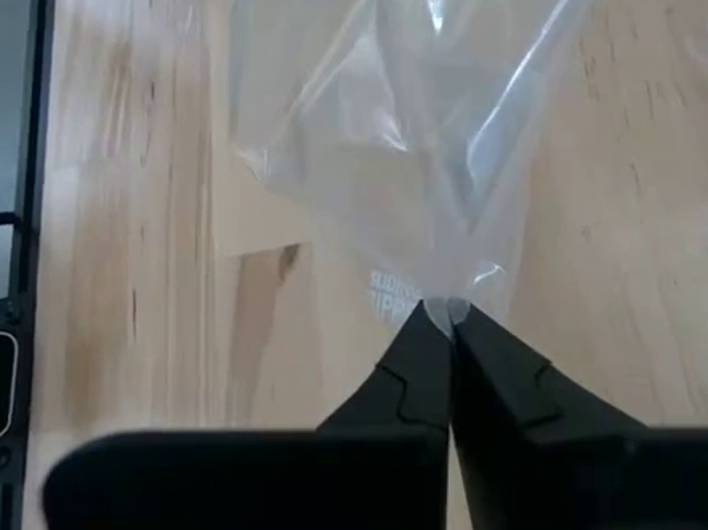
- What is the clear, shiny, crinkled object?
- It is a transparent plastic bag.
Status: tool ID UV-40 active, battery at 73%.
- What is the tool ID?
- UV-40
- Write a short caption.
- A black gripper pinches a clear plastic bag above a wooden tabletop.
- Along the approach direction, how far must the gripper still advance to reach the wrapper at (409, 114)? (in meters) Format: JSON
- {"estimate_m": 0.091}
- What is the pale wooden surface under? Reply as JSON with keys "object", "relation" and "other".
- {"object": "wooden surface", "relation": "under", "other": "plastic bag"}
